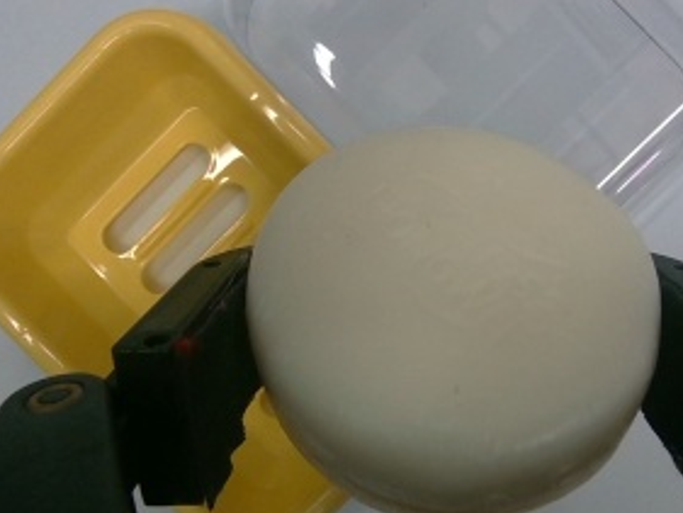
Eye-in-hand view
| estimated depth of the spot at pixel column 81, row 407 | 6.4 cm |
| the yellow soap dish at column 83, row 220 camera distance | 17.0 cm |
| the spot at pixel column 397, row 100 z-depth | 16.8 cm |
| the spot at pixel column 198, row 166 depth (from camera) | 16.7 cm |
